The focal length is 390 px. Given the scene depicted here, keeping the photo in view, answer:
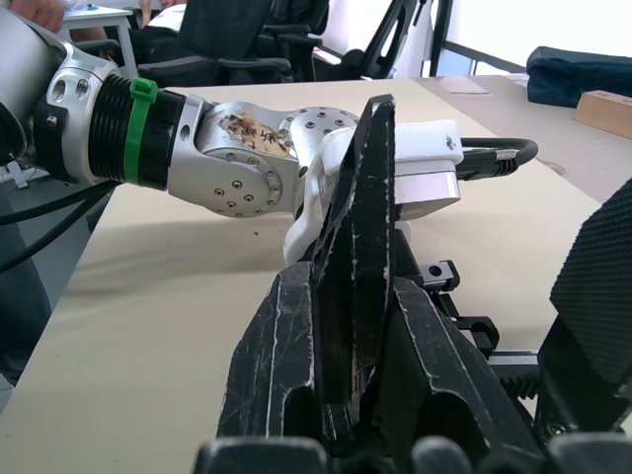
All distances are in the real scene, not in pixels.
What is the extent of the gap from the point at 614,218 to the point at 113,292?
23.5cm

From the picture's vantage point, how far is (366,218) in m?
0.072

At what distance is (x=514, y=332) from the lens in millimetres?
200

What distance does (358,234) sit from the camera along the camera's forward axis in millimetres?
72

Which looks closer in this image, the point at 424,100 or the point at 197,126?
the point at 197,126

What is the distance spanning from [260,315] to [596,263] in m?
0.064

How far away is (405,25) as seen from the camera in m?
1.317

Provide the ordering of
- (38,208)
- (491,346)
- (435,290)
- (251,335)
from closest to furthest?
1. (251,335)
2. (491,346)
3. (435,290)
4. (38,208)

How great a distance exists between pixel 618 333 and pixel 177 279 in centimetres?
21.6

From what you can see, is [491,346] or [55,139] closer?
[491,346]

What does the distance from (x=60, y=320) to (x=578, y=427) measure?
23.0 cm

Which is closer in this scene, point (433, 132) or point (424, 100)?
point (433, 132)

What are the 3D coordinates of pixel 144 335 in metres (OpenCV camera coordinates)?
(-0.089, 0.051, 0.200)

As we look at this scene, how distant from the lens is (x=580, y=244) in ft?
0.254

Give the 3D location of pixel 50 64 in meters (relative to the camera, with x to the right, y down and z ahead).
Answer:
(-0.130, -0.084, 0.187)

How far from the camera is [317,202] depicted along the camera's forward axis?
147 millimetres

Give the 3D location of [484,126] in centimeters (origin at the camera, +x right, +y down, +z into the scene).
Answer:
(19.8, -13.1, 46.1)

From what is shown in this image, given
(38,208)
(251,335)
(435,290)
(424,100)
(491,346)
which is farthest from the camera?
(424,100)

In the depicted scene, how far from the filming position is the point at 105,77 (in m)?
0.189

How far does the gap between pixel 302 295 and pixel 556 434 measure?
6.5 cm

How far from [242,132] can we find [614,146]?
0.416 meters

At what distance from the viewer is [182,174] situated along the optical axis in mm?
200

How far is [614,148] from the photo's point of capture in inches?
16.05
